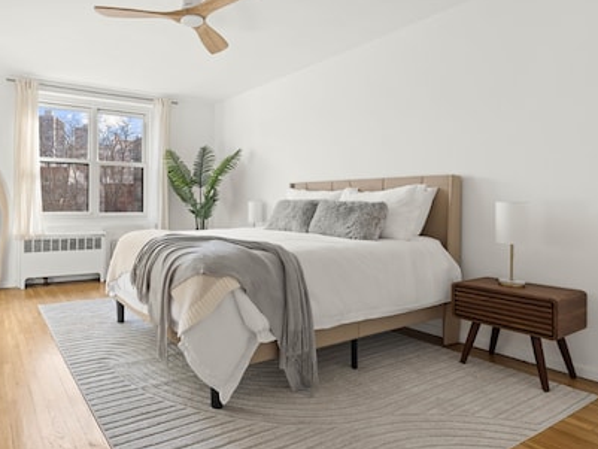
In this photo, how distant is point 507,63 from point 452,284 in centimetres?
157

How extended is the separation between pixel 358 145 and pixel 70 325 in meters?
3.03

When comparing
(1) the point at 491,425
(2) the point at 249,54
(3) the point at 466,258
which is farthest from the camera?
(2) the point at 249,54

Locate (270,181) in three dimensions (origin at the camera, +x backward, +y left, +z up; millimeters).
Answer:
(-5450, 372, 545)

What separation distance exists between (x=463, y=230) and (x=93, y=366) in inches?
110

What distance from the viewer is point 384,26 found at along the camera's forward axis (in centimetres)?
378

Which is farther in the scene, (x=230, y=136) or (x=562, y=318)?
(x=230, y=136)

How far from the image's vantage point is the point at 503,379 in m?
2.84

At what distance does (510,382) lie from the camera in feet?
9.17

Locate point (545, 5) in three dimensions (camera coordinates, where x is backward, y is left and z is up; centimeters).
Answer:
(-300, -156, 142)

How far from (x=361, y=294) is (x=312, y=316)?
42cm

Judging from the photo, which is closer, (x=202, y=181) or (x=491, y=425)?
(x=491, y=425)

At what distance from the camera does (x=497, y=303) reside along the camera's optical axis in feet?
9.34

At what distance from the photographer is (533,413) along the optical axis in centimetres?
242

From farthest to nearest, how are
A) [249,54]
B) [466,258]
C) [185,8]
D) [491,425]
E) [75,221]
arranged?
1. [75,221]
2. [249,54]
3. [466,258]
4. [185,8]
5. [491,425]

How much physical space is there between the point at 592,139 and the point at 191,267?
97.6 inches

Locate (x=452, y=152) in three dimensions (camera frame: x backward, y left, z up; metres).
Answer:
(-3.57, -1.16, 0.56)

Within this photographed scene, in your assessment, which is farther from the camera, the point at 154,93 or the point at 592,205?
the point at 154,93

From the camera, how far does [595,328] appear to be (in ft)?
9.55

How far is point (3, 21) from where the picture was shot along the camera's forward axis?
10.6 feet

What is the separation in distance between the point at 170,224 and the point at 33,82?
2501mm

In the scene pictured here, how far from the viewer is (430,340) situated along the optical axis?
358cm

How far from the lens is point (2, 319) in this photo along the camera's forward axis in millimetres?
3577
